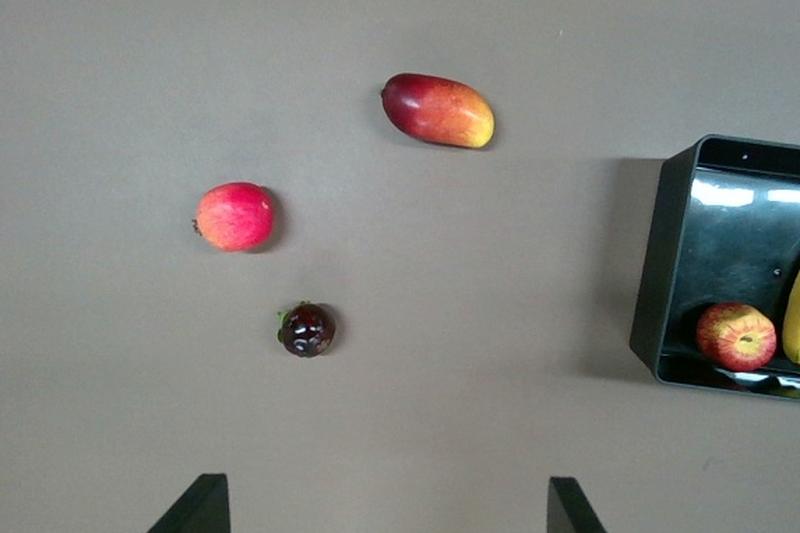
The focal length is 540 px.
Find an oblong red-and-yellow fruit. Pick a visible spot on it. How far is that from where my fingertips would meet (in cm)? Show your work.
Where the fingertips would meet: at (387, 504), depth ≈ 16.4 cm
Oblong red-and-yellow fruit: at (437, 109), depth ≈ 54.7 cm
Ahead = object depth − fingertip depth = 54.7 − 16.4 = 38.3 cm
Right of the fingertips ≈ 2.6 cm
Down from the fingertips ≈ -25.6 cm
Distance = √(ahead² + right² + down²) = √(38.3² + 2.6² + (-25.6)²) = 46.1 cm
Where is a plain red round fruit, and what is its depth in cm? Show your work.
Location: (236, 216)
Opposite edges: (196, 217), (274, 217)
Apparent size = 274 − 196 = 78 px
Physical size ≈ 8.0 cm
Distance = focal length × physical size / apparent size = 540 × 8.0 / 78 = 55.4 cm
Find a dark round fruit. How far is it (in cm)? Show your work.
Location: (306, 331)
Opposite edges: (299, 356), (316, 304)
Apparent size = √((316 − 299)² + (356 − 304)²) = 55 px
Physical size ≈ 6.0 cm
Distance = focal length × physical size / apparent size = 540 × 6.0 / 55 = 58.9 cm
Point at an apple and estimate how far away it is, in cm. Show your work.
Location: (737, 336)
Opposite edges: (736, 303), (736, 371)
Apparent size = 371 − 303 = 68 px
Physical size ≈ 7.2 cm
Distance = focal length × physical size / apparent size = 540 × 7.2 / 68 = 57.2 cm
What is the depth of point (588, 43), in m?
0.58
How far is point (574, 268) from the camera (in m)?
0.62
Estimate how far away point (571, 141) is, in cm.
59.9
